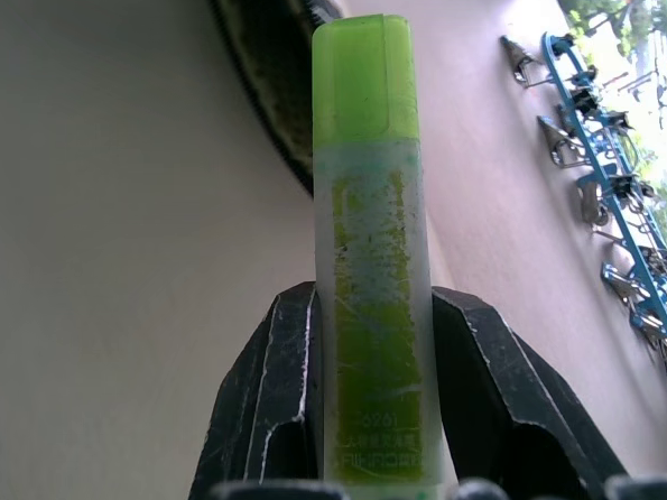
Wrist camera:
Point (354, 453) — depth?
8 centimetres
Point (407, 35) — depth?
10 centimetres
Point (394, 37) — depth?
9 centimetres
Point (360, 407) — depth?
8 centimetres
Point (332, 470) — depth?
8 centimetres
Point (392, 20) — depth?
9 centimetres
